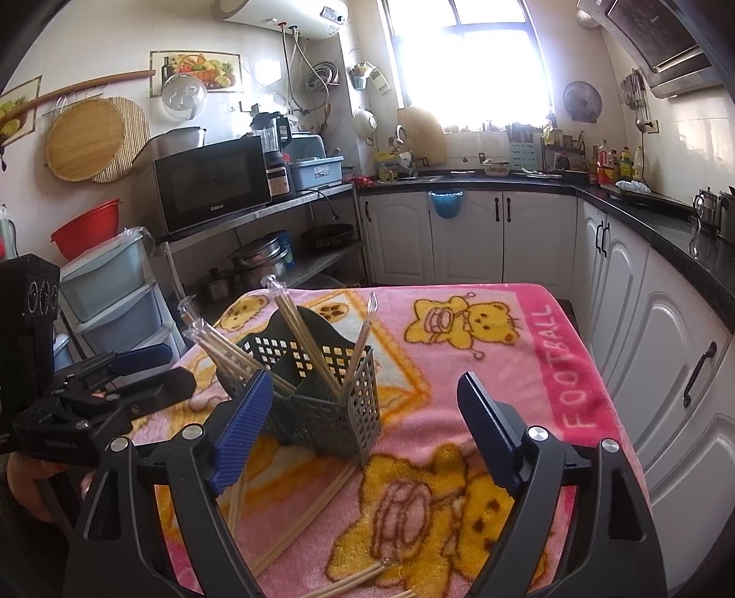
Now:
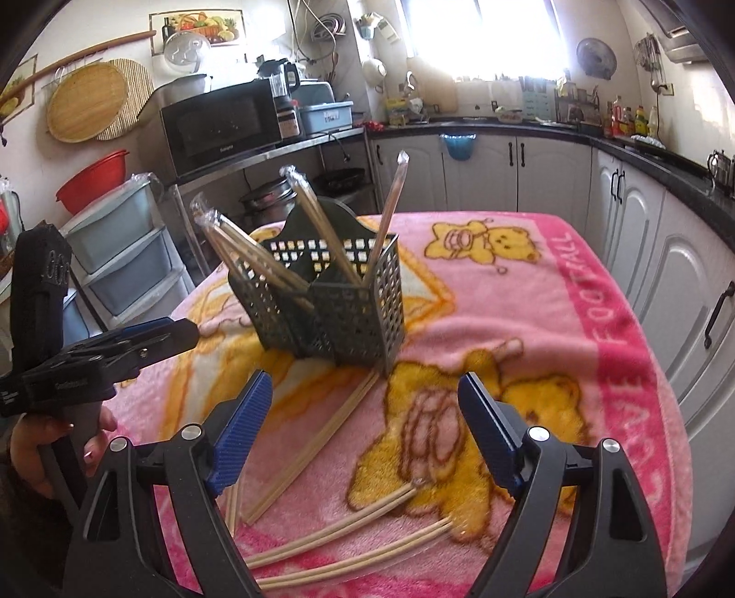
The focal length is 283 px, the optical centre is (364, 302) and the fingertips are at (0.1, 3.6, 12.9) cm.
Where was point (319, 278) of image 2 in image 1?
[300, 388]
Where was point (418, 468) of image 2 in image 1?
[387, 550]
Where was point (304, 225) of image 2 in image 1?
[287, 328]
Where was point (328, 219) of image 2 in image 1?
[308, 327]
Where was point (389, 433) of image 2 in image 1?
[363, 519]
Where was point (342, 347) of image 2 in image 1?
[322, 441]
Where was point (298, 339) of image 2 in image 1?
[282, 430]
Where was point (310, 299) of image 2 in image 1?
[291, 405]
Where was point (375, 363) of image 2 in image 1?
[352, 457]
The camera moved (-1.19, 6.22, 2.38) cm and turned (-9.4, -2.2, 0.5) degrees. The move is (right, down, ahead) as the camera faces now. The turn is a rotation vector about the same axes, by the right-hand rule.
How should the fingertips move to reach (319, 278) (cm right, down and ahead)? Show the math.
Match in image 1: (300, 388)
Lens distortion: too large to triangulate
Estimated depth ≈ 25.6 cm
Right of the camera = (x - centre x) * depth / focal length = (319 - 364) * 25.6 / 283 = -4.1 cm
Down from the camera = (y - centre y) * depth / focal length = (278 - 302) * 25.6 / 283 = -2.2 cm
From the fingertips = (right, down, depth) - fingertips = (-4.1, -2.2, 25.6) - (0.1, 3.6, 12.9) = (-4.2, -5.8, 12.7) cm
Between the fingers? no
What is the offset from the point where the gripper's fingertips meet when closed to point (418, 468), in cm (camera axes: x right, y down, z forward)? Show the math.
Match in image 1: (387, 550)
Lens distortion: significant, but it mostly cancels in the depth
With the camera's turn undone = (387, 550) rotated by (9.4, 2.2, -0.5) degrees = (396, 478)
Disparity in x = 396 - 418 = -22 px
Pixels from centre = 396 - 364 = 32 px
Depth = (focal length * move right - pixels from centre * move ahead) / disparity = (283 * (-1.19) - 32 * 2.38) / (-22) = (-336.77 - 76.16) / (-22) = -412.93 / (-22) = 18.8 cm
Right of the camera ≈ 4.1 cm
Down from the camera ≈ 12.8 cm
From the fingertips = (right, down, depth) - fingertips = (4.1, 12.8, 18.8) - (0.1, 3.6, 12.9) = (4.0, 9.2, 5.9) cm
Between the fingers? no
